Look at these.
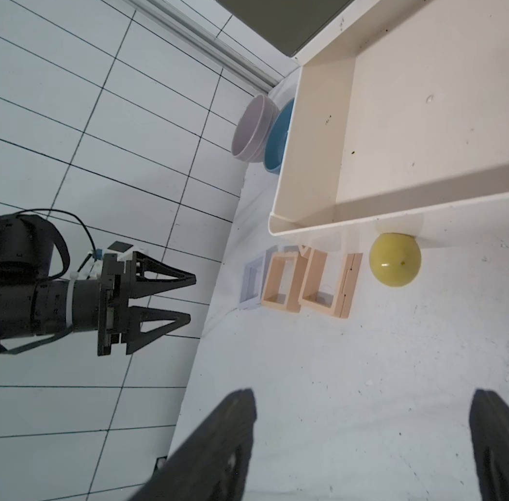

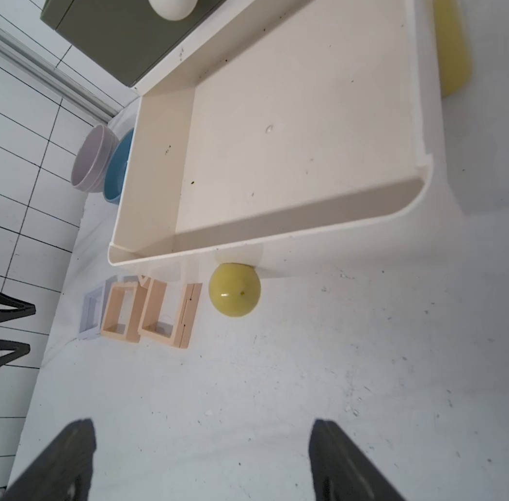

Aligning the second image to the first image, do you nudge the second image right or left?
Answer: Right.
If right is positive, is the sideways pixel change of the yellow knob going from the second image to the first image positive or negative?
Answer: Positive.
